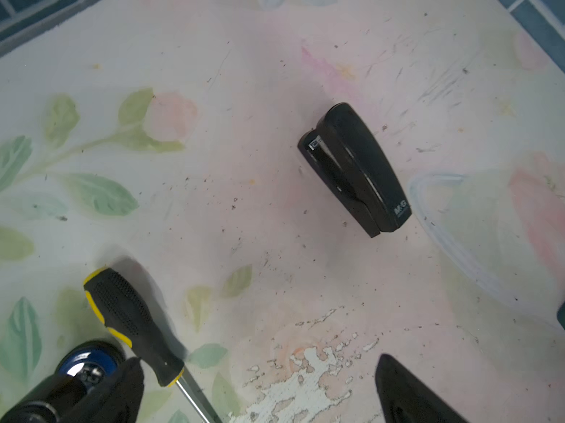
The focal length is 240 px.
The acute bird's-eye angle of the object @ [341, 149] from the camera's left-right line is 48°.
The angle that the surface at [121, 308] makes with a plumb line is 73°.
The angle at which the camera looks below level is 70°.
